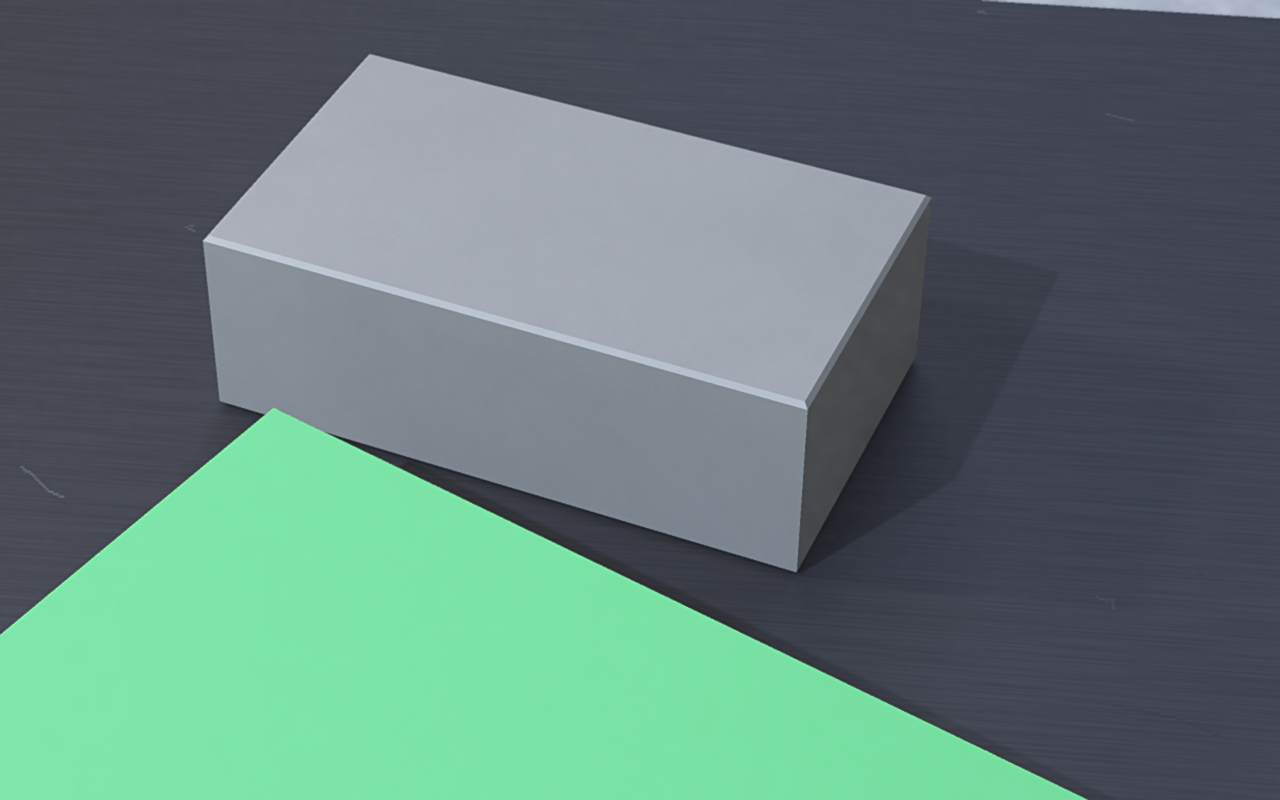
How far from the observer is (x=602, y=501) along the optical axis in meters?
0.47

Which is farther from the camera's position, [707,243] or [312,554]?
[707,243]

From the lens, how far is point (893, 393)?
0.50 m

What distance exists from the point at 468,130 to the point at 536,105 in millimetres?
14

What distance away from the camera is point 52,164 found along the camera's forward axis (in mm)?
548

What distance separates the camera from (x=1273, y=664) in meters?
0.45

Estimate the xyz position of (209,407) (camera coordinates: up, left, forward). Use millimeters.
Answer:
(-1, 73, 495)

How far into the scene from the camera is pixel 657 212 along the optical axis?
479mm

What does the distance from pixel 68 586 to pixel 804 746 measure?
11.0 cm

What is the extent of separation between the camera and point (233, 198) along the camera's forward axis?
0.54 meters

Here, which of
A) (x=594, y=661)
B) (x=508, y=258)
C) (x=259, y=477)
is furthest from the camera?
(x=508, y=258)

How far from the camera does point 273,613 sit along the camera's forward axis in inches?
16.45

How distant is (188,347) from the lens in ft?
1.66

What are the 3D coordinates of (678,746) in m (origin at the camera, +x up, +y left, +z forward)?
(-0.048, -0.005, 0.399)

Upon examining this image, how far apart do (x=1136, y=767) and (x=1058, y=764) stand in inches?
0.46

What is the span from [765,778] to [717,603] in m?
0.07

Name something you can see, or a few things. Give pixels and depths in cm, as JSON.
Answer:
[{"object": "box", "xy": [572, 305], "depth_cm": 46.0}]

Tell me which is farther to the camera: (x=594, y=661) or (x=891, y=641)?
(x=891, y=641)
